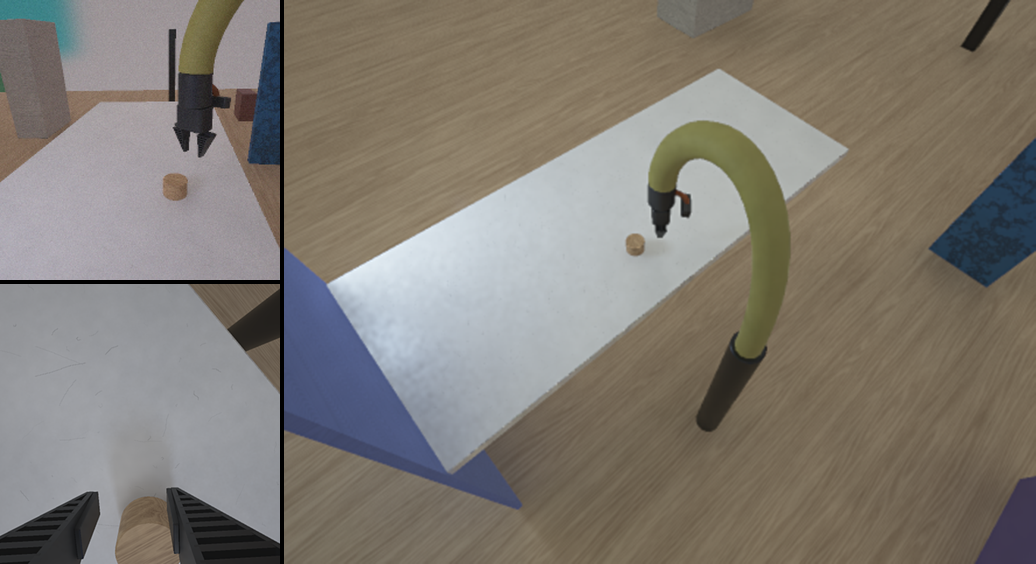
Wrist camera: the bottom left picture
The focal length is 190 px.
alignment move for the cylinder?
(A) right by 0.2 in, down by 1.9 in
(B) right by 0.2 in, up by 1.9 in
A
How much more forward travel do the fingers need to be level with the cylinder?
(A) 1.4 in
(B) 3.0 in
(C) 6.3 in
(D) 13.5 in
A
